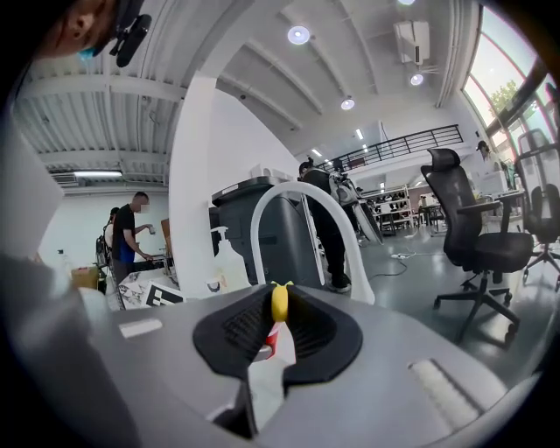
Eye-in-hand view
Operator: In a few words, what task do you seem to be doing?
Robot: Unclear from this view
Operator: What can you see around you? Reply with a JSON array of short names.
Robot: ["office chairs", "white pump bottle", "white arched tube", "large dark bin", "people", "white pillar", "upper-level railing", "ceiling lights", "windows"]
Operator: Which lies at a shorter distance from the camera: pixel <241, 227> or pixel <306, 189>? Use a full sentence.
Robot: Of pixel <241, 227> and pixel <306, 189>, the lower depth value goes to pixel <306, 189>.
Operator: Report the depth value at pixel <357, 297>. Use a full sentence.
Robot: Pixel <357, 297> appears at a camera distance of 13.3 cm.
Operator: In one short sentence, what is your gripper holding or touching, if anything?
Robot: I can't tell for sure, but a small yellow piece and something red and white are visible near the middle of my view.
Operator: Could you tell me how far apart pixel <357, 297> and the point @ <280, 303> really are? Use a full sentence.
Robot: The direct distance between pixel <357, 297> and the point @ <280, 303> works out to 10.6 cm.
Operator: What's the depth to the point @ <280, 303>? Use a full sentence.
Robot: The point @ <280, 303> sits 9.0 cm from the camera.
